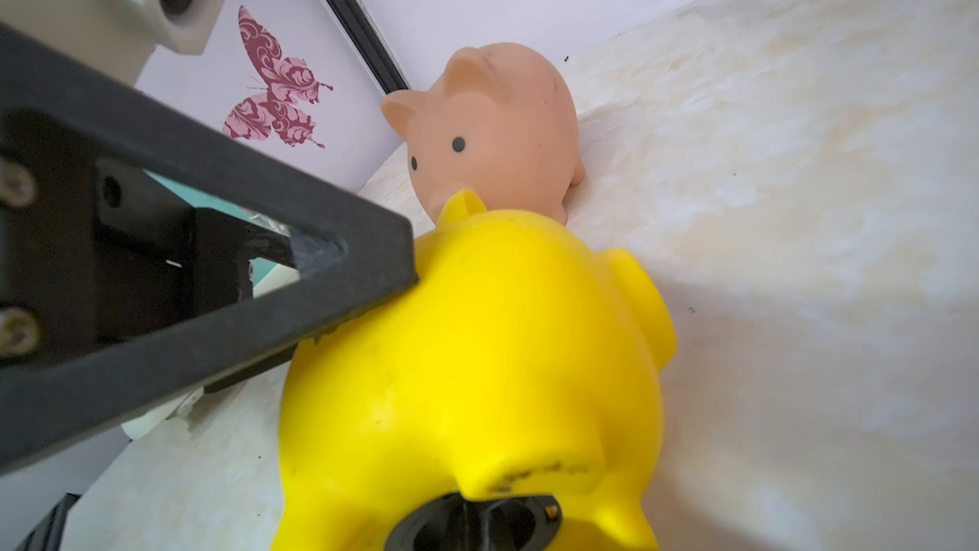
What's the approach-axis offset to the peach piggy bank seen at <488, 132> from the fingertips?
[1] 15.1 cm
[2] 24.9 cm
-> 1
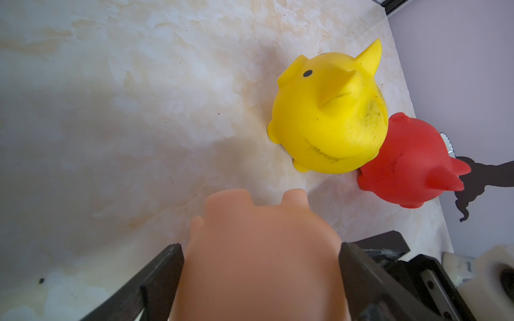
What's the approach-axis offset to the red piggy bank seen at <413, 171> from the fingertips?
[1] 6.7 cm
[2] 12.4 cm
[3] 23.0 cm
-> 2
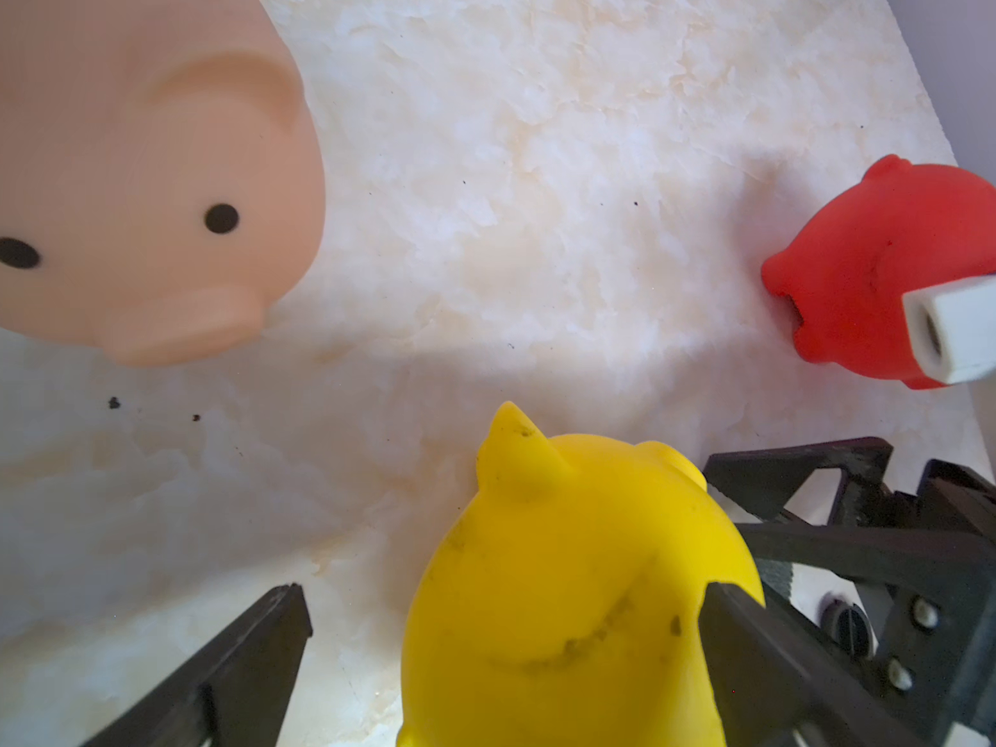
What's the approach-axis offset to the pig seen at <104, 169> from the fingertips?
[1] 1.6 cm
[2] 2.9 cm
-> 2
